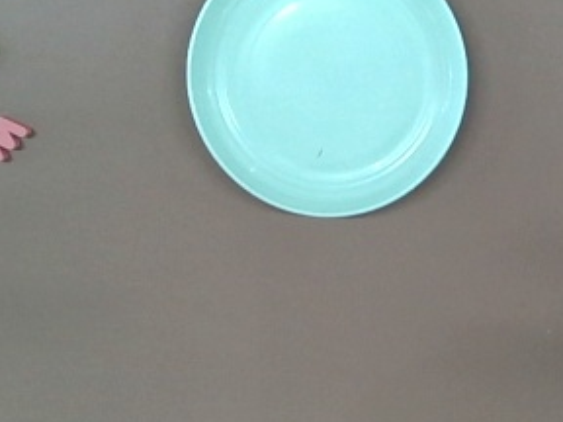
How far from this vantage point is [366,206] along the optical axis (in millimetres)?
558

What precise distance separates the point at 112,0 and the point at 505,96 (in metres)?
0.296

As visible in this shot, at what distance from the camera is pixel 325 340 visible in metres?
0.605

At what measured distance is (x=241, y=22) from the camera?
1.812ft

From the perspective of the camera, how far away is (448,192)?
566mm

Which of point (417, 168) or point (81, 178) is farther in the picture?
point (81, 178)

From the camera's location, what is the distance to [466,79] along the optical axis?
1.713 feet

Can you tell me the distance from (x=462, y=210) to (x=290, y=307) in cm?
15.6

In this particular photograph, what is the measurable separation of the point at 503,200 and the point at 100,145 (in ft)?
1.015

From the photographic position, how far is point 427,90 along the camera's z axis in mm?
543

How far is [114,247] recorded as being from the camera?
0.614 metres

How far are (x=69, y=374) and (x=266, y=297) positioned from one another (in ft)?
0.583

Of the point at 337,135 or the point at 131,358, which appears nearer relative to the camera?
the point at 337,135

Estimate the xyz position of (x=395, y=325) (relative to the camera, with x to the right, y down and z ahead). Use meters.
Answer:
(0.091, 0.091, 0.594)

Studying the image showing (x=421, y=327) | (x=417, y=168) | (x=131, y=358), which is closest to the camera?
(x=417, y=168)

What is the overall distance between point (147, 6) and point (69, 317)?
25.4 centimetres

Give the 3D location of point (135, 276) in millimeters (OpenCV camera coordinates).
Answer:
(-113, 52, 617)

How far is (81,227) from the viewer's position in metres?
0.615

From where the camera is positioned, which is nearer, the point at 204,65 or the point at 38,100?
the point at 204,65

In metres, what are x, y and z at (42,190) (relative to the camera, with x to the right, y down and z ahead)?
(-0.183, -0.016, 0.612)

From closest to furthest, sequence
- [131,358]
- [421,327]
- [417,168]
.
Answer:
[417,168], [421,327], [131,358]

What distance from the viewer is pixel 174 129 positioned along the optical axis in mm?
587

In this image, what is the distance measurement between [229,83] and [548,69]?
0.768 feet
